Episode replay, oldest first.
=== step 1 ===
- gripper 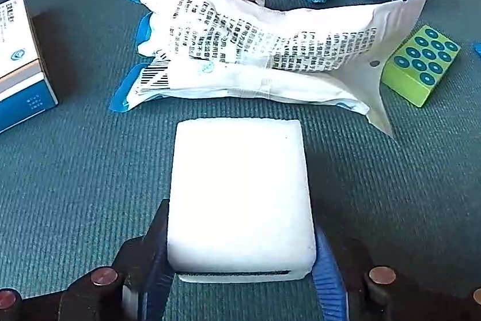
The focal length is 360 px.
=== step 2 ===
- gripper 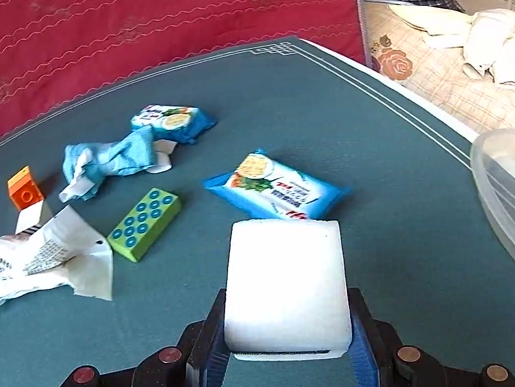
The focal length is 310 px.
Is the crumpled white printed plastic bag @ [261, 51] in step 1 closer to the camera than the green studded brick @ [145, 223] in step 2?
Yes.

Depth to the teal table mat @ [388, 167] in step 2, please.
11 inches.

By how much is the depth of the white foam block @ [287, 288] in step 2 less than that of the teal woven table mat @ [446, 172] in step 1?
2 inches.

